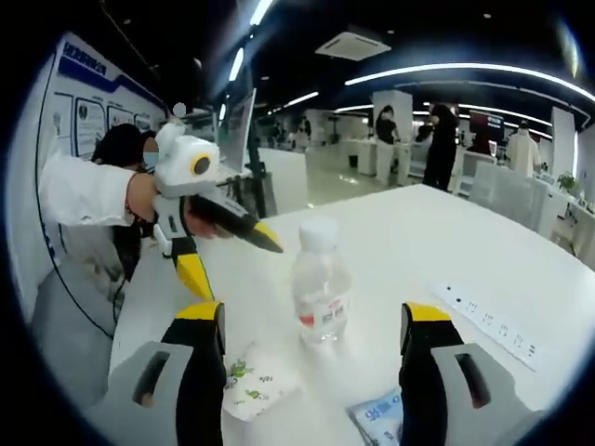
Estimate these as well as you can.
Measured across, the white cap located at x=319, y=231 comes to 0.030 m.
